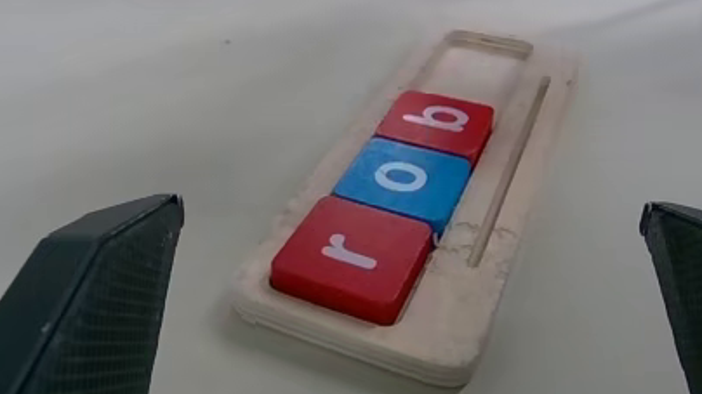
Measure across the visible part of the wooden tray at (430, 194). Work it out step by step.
True size ~ 5.6 cm
Endpoints: (324, 158), (521, 225)
Size in the image = sqrt((521 - 324)**2 + (225 - 158)**2) = 208 px
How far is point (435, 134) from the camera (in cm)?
19.5
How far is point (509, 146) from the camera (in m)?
0.198
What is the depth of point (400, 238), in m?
0.157
